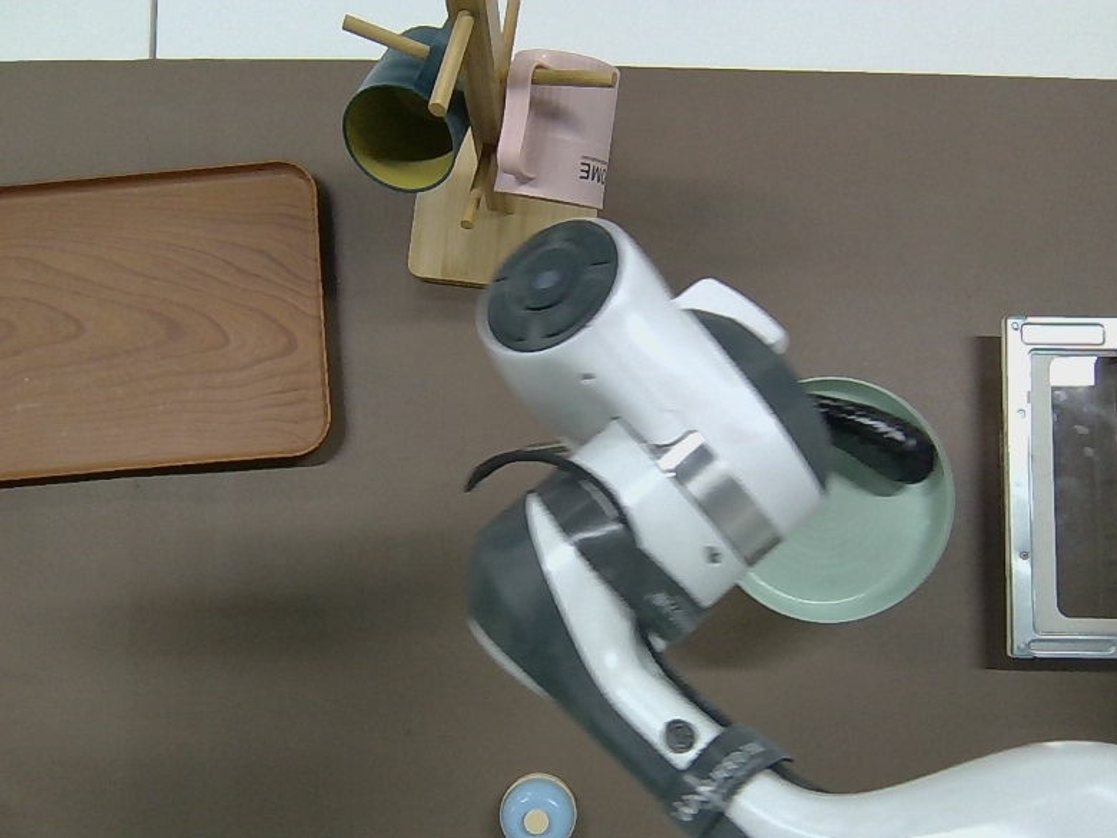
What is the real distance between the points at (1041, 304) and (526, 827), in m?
0.639
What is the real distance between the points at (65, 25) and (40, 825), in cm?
70.8
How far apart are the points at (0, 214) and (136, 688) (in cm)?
44.1
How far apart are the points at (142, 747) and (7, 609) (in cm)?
16.8
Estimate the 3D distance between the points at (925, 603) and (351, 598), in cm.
49.6
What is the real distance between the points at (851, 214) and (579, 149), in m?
0.309
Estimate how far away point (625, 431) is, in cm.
41.7
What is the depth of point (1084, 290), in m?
0.877
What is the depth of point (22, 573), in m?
0.843
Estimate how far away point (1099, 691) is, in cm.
84.3
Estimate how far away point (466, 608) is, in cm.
42.4
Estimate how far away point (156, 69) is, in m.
0.882
